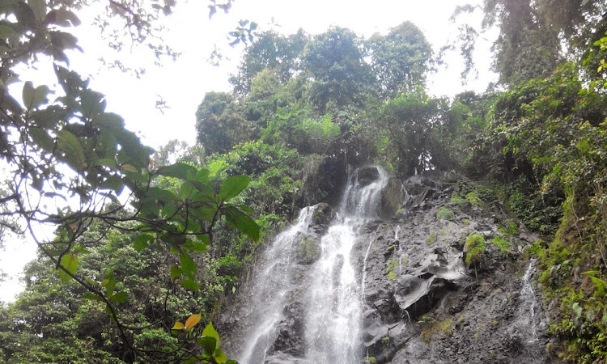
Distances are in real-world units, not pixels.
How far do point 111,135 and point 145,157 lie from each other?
131mm

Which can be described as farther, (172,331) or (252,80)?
(252,80)

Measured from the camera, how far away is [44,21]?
152 cm

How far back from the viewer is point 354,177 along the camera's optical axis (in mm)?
13656

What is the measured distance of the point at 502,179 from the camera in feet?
34.0

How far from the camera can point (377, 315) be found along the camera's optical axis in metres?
7.58

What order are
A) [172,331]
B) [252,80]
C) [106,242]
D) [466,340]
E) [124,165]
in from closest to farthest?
[124,165] → [172,331] → [466,340] → [106,242] → [252,80]

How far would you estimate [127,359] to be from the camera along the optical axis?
28.8 ft

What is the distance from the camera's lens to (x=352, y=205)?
12656mm

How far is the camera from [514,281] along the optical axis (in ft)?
22.1

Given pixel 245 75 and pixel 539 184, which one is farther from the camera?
pixel 245 75

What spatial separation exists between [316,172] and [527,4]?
7961 millimetres

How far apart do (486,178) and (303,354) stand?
23.4 feet

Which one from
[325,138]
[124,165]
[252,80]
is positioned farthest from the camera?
[252,80]

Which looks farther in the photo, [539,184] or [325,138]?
[325,138]

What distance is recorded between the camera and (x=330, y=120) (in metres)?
14.1

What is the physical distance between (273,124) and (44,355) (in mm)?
9881

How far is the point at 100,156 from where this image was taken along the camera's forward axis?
1.36m

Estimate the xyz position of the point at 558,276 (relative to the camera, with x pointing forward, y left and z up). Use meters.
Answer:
(6.00, -3.81, -1.41)

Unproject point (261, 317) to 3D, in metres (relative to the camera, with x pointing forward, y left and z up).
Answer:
(8.62, 0.90, -2.92)

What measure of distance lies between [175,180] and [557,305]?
8722mm

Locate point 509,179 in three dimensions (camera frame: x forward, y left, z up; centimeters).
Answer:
(1006, -517, 7)

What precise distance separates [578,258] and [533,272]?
1.02 m
